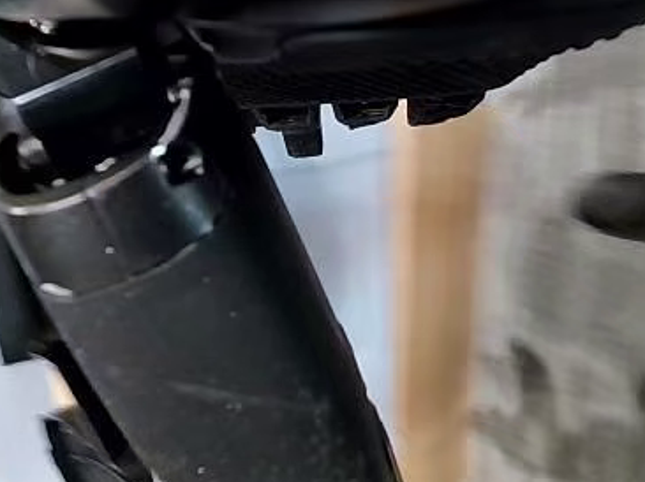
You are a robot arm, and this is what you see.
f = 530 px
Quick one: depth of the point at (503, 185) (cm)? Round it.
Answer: Roughly 63 centimeters from the viewpoint.
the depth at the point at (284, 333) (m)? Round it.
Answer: Somewhere near 0.07 meters.
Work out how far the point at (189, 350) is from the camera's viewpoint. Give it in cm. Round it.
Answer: I'd estimate 6 centimeters.
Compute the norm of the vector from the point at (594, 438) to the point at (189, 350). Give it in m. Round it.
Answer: ~0.67 meters
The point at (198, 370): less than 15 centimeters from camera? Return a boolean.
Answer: true
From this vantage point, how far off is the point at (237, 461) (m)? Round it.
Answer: Its depth is about 0.07 meters.
